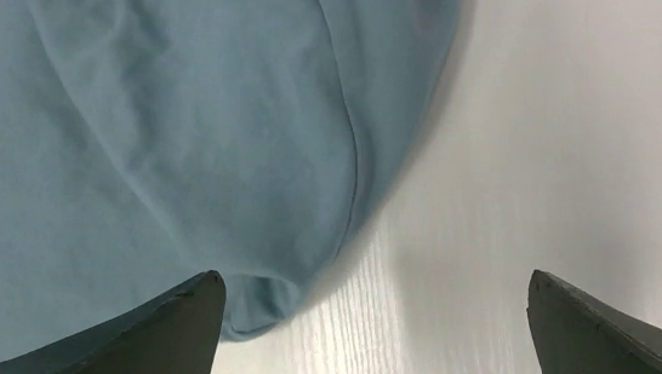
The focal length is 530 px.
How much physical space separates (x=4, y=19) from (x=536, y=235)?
29.7 centimetres

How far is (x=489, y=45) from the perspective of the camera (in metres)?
0.206

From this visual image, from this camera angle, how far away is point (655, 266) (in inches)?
6.92

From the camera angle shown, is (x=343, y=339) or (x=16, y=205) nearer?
(x=343, y=339)

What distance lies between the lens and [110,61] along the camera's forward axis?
0.899 feet

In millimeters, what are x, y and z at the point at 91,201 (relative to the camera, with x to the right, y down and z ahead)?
(-118, 8, 272)

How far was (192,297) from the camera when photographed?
127 millimetres

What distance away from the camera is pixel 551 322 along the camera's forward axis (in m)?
0.124

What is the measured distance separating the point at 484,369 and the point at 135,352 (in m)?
0.142

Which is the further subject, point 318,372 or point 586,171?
point 318,372

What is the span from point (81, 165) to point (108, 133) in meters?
0.025

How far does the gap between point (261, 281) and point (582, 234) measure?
134 mm

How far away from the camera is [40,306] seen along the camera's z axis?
10.98 inches

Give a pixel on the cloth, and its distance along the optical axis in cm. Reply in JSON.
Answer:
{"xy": [110, 114], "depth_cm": 26.9}

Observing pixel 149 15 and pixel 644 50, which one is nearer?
pixel 644 50

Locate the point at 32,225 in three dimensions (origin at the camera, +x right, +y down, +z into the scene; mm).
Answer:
(-154, 21, 285)

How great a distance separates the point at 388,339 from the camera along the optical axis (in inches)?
8.27

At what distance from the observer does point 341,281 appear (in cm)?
22.0
